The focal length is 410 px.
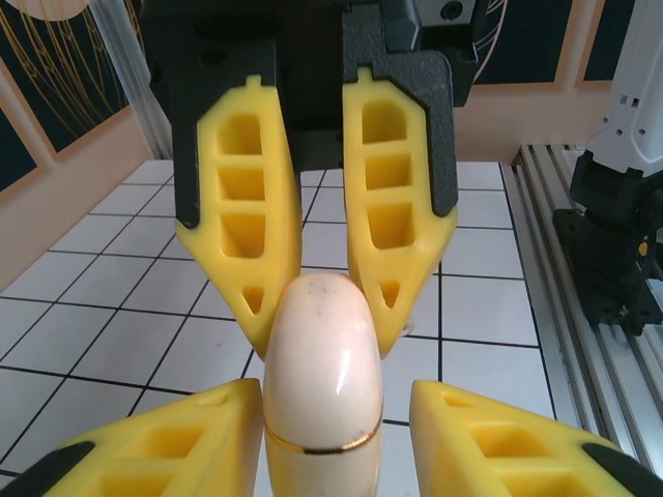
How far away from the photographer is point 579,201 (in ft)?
1.45

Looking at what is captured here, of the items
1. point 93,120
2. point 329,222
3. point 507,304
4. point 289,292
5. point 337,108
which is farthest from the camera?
point 93,120

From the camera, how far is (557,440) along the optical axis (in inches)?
2.52

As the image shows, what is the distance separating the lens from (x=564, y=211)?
56.4cm

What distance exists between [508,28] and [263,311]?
0.71m

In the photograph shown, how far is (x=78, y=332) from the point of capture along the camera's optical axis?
1.639 feet

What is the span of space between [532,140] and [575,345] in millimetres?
448

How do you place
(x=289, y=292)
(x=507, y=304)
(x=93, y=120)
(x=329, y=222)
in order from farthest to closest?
1. (x=93, y=120)
2. (x=329, y=222)
3. (x=507, y=304)
4. (x=289, y=292)

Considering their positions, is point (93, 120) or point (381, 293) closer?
point (381, 293)

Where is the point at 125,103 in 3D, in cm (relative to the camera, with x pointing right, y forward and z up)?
(-40.0, 79.9, 29.1)

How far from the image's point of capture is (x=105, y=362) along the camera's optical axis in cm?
45.9

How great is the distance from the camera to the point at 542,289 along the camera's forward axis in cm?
47.5

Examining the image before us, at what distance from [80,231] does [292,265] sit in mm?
701

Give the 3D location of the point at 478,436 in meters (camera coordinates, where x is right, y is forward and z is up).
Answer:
(0.026, 0.070, -0.032)

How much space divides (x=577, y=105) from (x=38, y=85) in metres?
0.86

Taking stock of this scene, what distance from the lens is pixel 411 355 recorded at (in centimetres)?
42.5

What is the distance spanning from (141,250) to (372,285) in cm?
60.0

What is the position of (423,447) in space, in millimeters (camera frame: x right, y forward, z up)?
(18, 80, -39)

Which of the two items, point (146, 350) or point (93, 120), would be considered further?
point (93, 120)

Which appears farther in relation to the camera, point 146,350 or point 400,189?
point 146,350

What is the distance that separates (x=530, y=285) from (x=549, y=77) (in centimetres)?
39.0

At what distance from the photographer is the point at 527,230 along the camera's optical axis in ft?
1.84

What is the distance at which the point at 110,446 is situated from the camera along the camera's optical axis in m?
0.06
